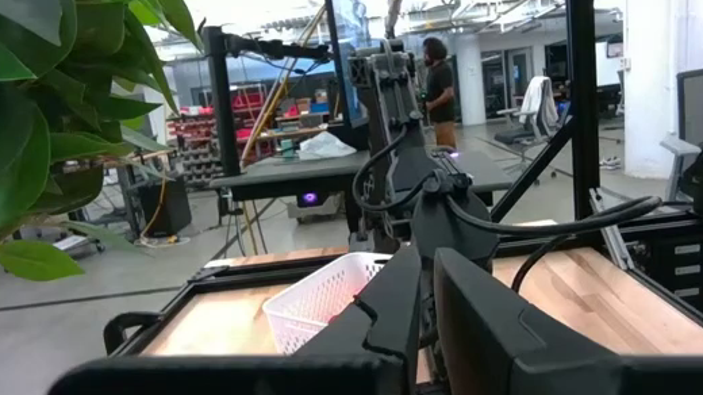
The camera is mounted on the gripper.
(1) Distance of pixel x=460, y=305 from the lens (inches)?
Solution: 3.1in
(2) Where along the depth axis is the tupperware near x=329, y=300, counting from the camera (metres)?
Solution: 0.619m
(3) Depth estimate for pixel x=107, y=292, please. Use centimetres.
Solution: 306.2cm
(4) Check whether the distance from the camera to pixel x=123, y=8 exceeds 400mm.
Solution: no
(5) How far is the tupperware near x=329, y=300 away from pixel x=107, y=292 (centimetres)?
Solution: 295.9cm
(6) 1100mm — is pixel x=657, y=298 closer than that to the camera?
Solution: yes
